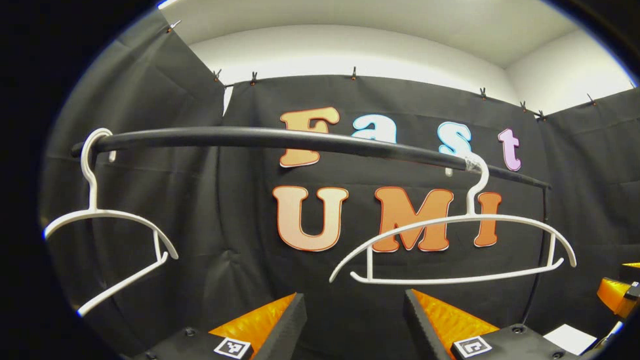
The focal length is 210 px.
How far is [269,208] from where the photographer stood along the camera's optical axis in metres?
0.976

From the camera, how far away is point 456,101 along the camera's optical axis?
100.1 cm

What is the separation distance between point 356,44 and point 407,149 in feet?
5.200

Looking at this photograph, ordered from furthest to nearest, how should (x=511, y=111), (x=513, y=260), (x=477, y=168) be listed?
(x=511, y=111) → (x=513, y=260) → (x=477, y=168)

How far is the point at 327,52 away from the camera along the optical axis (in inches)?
48.48

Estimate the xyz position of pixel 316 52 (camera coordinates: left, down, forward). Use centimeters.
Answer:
(7.0, -104.1, 124.2)

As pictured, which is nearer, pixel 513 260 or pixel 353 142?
pixel 353 142

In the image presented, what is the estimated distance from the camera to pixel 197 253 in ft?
2.362

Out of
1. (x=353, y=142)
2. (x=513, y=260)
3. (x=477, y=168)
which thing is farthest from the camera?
(x=513, y=260)

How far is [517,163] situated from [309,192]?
4.158 feet

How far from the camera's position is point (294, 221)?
940mm

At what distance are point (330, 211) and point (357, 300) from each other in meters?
0.506

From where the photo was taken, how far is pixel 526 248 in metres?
0.716

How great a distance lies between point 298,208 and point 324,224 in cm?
14.9

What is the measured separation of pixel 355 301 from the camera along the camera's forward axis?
2.705ft

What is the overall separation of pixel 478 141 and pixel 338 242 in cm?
99.5

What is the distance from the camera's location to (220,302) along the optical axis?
0.738 metres

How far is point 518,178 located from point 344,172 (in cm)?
74.6

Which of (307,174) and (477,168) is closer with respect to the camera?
(477,168)

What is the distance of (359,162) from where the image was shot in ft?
3.096

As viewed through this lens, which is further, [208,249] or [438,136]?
[438,136]

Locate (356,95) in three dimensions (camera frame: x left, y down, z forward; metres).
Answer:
(-0.181, -0.532, 1.057)

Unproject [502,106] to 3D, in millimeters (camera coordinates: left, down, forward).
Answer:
(-1240, -653, 973)
